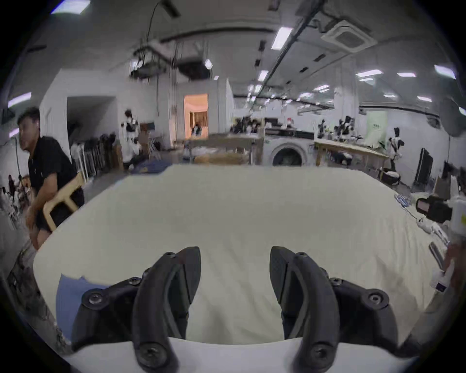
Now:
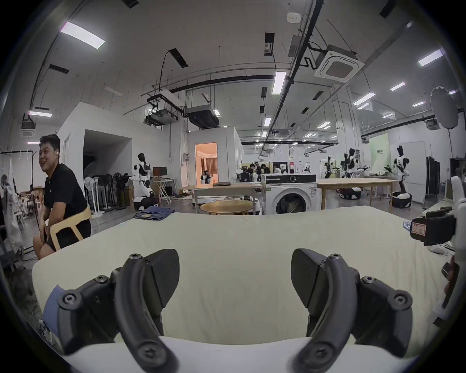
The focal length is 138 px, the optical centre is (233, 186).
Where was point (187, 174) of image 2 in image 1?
[176, 128]
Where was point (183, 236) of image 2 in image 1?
[188, 186]
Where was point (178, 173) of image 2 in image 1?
[167, 128]
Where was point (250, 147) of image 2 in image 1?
[241, 101]
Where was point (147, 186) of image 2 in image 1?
[135, 143]
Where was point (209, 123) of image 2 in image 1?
[199, 74]
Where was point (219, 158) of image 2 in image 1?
[209, 111]
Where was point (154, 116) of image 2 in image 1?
[140, 69]
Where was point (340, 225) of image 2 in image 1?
[338, 184]
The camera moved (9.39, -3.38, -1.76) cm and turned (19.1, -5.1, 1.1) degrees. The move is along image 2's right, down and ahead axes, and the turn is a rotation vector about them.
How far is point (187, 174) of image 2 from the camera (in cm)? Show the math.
In image 1: (176, 128)
Lens distortion: too large to triangulate
Depth ≈ 649.2 cm
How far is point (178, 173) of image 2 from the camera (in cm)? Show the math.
In image 1: (167, 128)
Lens distortion: too large to triangulate
Depth ≈ 587.7 cm
